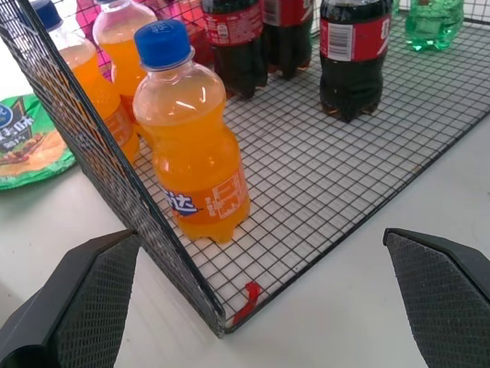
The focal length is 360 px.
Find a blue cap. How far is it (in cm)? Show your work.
Position in the image: (164, 45)
Edge pixels: (139, 52), (188, 36)
Apparent size = √((188 − 139)² + (52 − 36)²) = 52 px
Actual size ≈ 2.7 cm
Depth = focal length × actual size / apparent size = 360 × 2.7 / 52 = 18.7 cm
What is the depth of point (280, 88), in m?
0.423
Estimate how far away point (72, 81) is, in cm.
14.9
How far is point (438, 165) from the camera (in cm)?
29.8
